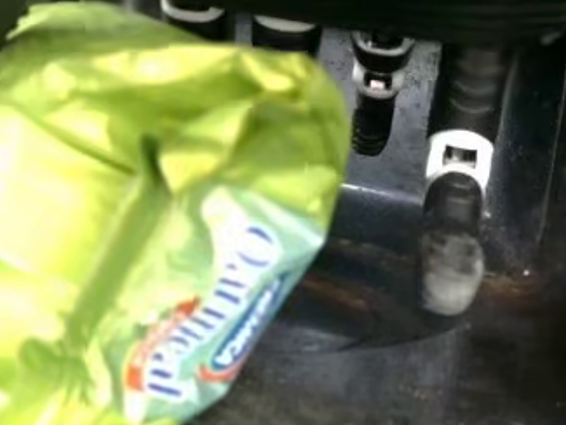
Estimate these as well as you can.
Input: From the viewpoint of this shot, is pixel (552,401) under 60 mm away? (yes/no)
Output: No.
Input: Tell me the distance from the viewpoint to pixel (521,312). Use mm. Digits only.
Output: 224
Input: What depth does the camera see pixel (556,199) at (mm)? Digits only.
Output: 293
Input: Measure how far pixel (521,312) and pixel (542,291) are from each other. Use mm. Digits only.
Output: 47
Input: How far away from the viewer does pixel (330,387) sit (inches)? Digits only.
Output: 4.7
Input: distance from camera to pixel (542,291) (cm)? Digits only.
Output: 26.4
